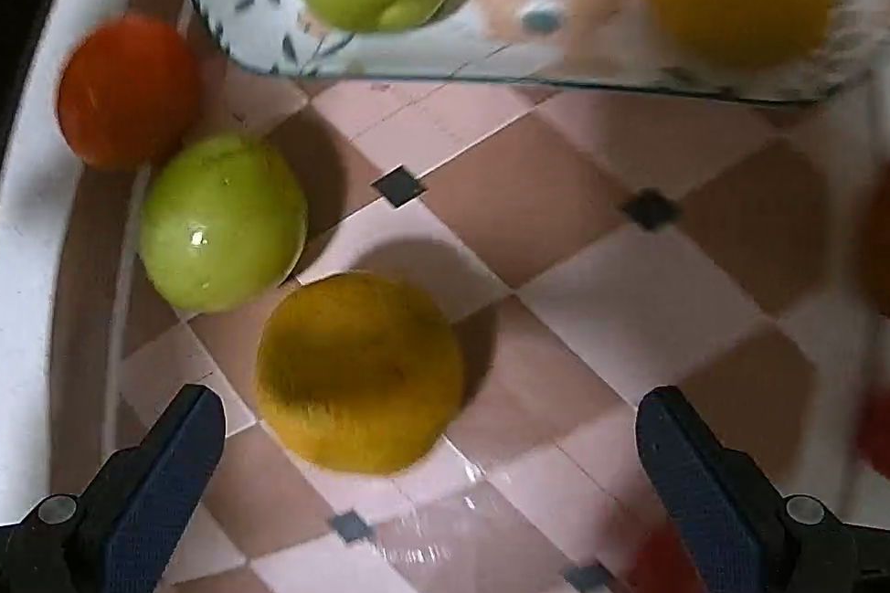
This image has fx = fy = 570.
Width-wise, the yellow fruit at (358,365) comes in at fifty-six millimetres.
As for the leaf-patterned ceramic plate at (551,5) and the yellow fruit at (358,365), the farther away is the leaf-patterned ceramic plate.
